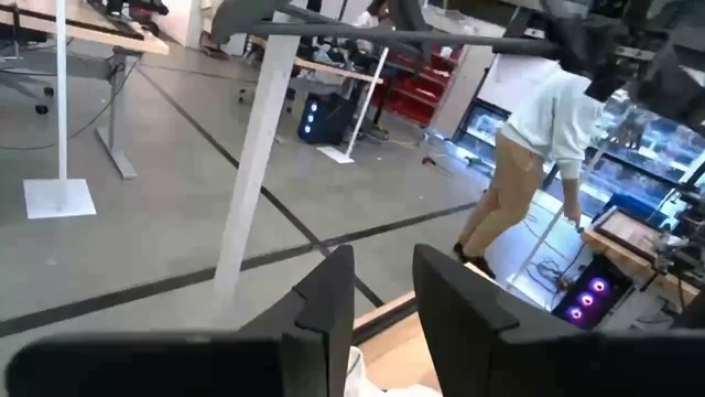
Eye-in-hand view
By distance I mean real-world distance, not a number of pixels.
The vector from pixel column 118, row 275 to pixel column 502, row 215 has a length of 2.35 metres.
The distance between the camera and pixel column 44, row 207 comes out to 1.75 metres.
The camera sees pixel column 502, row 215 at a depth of 2.56 metres.
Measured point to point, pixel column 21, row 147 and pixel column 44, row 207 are 0.64 metres apart.
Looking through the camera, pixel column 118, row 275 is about 1.57 metres away.
